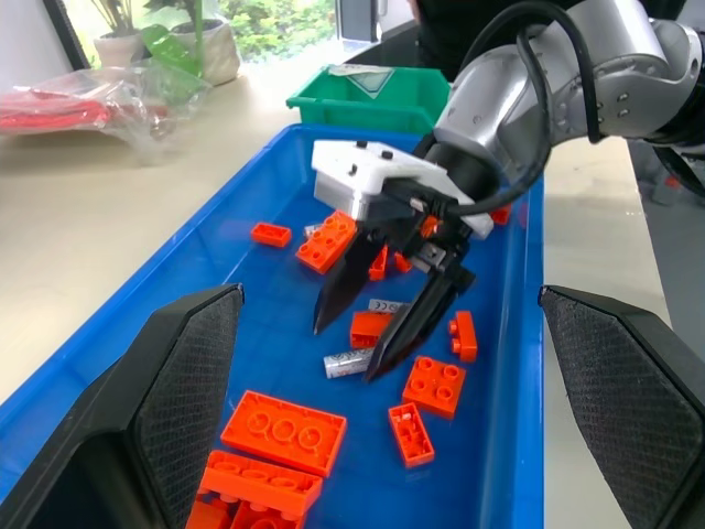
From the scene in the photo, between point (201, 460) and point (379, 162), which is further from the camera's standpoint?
point (379, 162)

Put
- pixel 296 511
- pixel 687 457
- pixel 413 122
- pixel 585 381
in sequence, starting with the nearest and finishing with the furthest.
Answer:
1. pixel 687 457
2. pixel 585 381
3. pixel 296 511
4. pixel 413 122

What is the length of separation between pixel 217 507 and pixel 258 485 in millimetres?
24

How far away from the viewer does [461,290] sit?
239 mm

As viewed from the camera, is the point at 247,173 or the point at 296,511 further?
the point at 247,173

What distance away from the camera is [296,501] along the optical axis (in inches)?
7.14

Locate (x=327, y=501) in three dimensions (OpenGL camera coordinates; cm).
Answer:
(-1.2, -11.0, -20.5)

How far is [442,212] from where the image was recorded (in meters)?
0.20

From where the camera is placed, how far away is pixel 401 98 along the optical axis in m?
0.54

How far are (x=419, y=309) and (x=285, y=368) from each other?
9.1 cm

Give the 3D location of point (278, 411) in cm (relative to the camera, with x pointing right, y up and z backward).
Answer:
(-3.9, -7.5, -22.8)

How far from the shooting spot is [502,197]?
199mm

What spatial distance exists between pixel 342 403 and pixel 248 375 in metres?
0.06

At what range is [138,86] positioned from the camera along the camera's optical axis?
1.711 ft

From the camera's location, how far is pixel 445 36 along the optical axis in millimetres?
818

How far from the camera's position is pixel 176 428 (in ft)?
0.22

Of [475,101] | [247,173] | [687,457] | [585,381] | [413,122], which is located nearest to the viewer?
[687,457]

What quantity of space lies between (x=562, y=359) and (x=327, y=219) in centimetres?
27.9

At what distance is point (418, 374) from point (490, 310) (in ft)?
0.24

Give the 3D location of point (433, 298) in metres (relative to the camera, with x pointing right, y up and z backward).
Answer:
(0.043, -0.016, -0.235)

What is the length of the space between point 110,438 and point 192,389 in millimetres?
18

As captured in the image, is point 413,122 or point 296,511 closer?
point 296,511

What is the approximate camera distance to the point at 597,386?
0.260 feet
